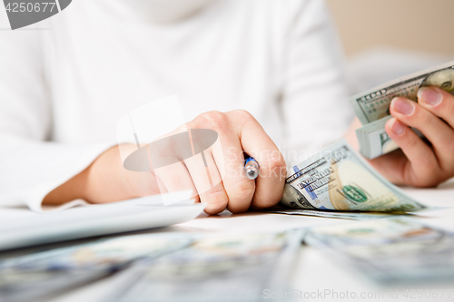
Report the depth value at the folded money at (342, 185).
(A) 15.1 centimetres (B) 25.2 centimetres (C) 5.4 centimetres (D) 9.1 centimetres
(B)
